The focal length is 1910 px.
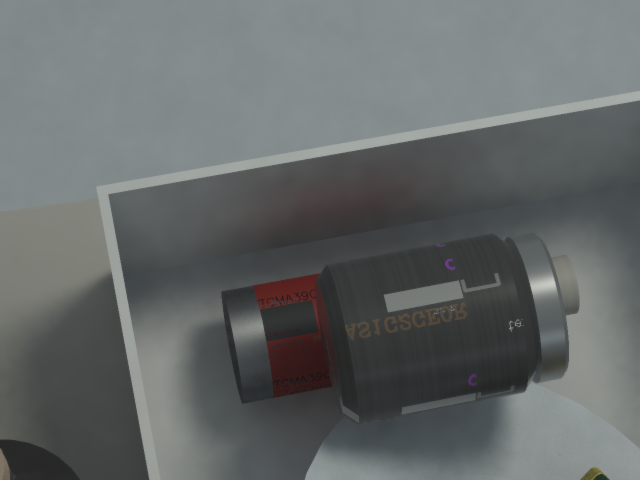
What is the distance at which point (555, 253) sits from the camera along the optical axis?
99.4 centimetres

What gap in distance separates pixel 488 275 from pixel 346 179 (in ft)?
0.36

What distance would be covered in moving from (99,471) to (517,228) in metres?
0.25

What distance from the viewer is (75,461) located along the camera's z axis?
0.95m

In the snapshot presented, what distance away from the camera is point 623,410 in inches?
38.09

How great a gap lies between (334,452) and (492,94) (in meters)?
1.22

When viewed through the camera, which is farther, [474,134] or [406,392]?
[474,134]

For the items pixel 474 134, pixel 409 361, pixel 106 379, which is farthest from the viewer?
pixel 106 379

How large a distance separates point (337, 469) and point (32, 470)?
0.591 ft

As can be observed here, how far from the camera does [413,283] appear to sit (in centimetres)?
83.4

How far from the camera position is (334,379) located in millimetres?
862

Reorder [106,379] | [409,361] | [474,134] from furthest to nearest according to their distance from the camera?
1. [106,379]
2. [474,134]
3. [409,361]

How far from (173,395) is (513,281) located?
21.1cm

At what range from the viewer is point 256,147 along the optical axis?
2.02 metres

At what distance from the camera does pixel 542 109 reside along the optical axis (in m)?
0.89

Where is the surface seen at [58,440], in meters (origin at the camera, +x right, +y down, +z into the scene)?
(-0.130, 0.100, 0.952)

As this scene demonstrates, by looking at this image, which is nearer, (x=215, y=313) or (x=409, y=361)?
(x=409, y=361)

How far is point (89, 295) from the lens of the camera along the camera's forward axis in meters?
0.98

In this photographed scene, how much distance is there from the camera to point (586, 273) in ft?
3.25

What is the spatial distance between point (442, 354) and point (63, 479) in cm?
18.1

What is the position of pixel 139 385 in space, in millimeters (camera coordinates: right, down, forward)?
(-79, 64, 840)

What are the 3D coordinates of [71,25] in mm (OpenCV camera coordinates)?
(-267, -231, 2054)

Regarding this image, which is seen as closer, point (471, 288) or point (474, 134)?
point (471, 288)
